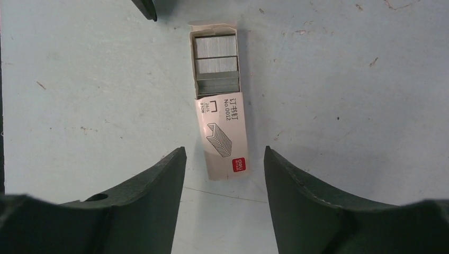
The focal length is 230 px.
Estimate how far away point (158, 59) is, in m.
0.151
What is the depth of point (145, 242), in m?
0.075
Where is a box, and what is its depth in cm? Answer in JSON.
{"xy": [218, 100], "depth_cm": 14.1}
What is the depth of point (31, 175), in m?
0.172
